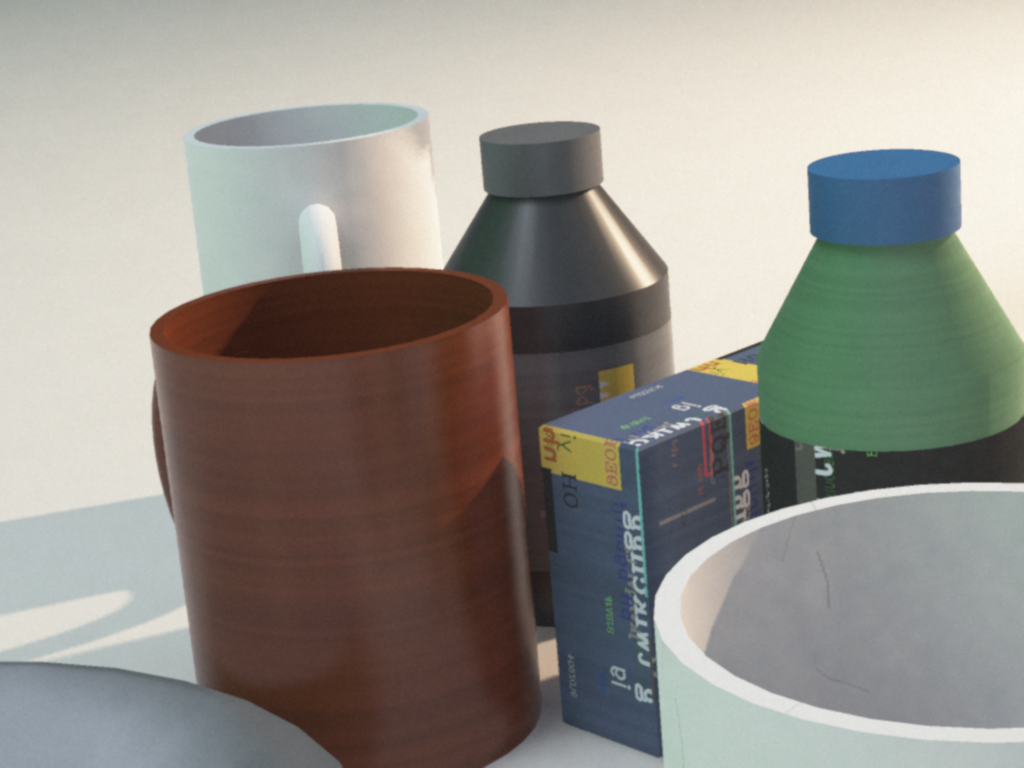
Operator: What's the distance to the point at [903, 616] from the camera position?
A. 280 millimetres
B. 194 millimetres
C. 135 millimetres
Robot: A. 280 millimetres
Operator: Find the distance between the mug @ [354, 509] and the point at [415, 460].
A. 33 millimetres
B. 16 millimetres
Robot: B. 16 millimetres
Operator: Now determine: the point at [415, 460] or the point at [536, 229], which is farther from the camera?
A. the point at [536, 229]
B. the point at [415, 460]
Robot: A. the point at [536, 229]
